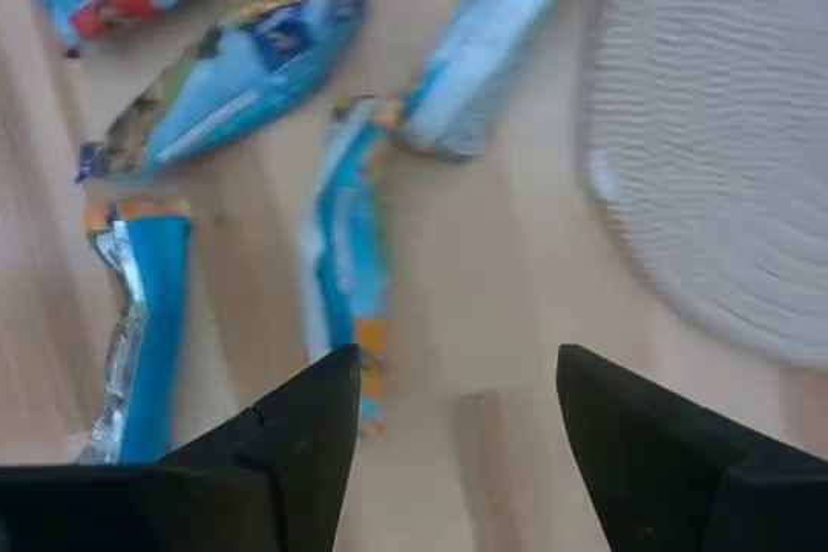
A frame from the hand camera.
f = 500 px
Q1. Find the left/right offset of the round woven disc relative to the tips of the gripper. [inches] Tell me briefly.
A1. 4.1 in to the right or so.

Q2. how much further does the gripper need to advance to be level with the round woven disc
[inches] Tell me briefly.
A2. Around 3.4 in to go.

